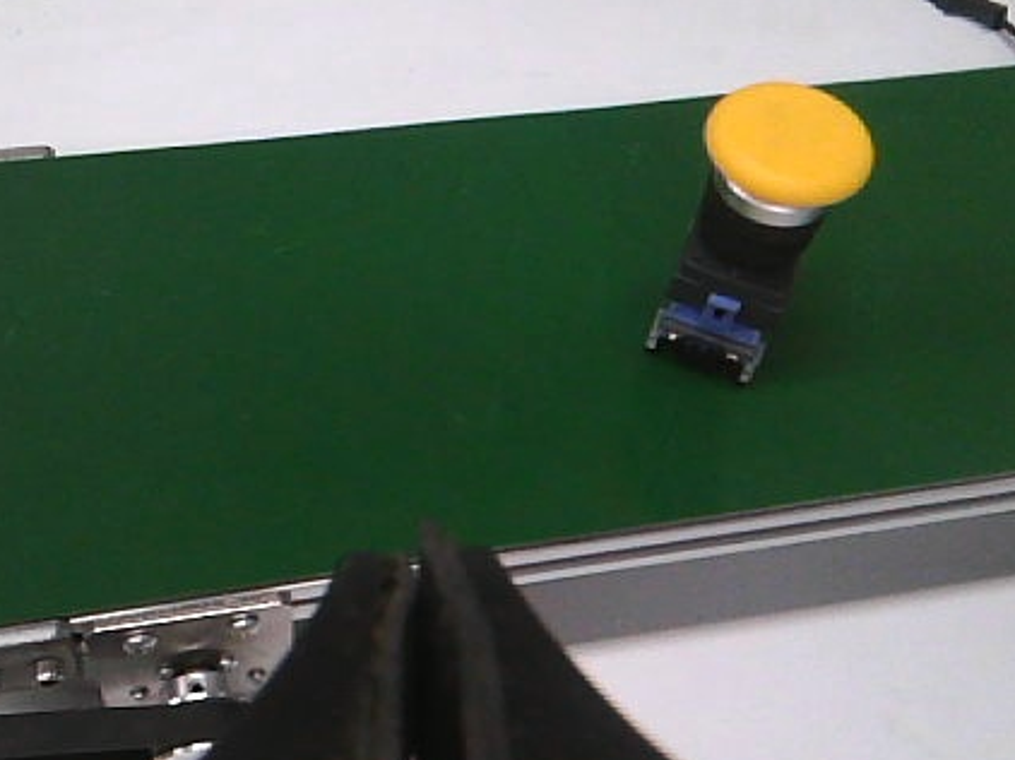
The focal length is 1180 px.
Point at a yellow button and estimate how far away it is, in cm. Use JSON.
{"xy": [790, 145], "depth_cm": 27.8}
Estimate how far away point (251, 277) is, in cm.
33.7
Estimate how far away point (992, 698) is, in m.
0.35
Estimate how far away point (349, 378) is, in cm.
31.9
